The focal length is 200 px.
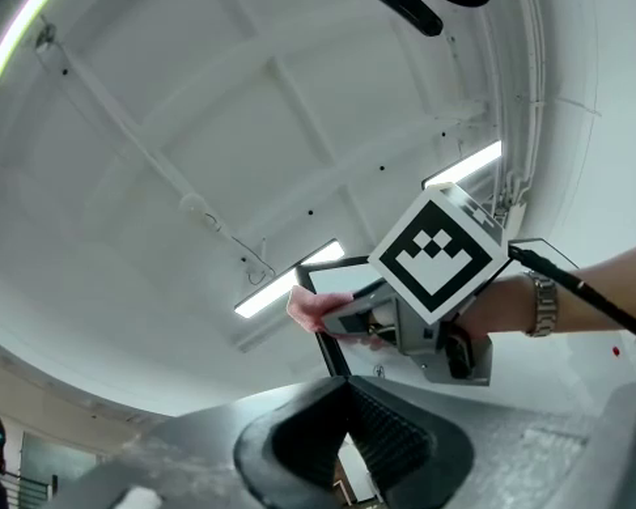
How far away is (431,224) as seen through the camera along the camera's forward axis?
115mm

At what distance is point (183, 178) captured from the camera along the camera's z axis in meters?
1.786

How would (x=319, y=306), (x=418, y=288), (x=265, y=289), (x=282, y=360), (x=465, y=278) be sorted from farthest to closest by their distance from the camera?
(x=282, y=360) > (x=265, y=289) > (x=319, y=306) > (x=418, y=288) > (x=465, y=278)

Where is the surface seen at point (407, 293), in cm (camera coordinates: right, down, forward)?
(6.3, 2.7, 12.9)

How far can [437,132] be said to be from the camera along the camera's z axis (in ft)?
6.931

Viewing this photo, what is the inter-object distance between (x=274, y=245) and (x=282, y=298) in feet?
2.702

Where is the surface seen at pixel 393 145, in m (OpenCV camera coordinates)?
(0.858, -1.316, 2.124)

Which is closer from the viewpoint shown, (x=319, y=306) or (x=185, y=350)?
(x=319, y=306)

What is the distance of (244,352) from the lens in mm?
2879

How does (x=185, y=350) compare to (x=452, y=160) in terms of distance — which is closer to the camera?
(x=185, y=350)

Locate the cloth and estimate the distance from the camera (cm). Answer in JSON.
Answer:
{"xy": [308, 309], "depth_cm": 22.2}

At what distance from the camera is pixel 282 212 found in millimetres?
2238

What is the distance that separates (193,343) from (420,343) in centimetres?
290.0

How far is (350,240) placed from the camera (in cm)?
268.5

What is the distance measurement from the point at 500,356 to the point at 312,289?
33.6 centimetres

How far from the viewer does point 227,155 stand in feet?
5.909

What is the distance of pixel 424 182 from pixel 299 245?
1.600 m

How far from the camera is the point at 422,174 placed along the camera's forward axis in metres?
2.447
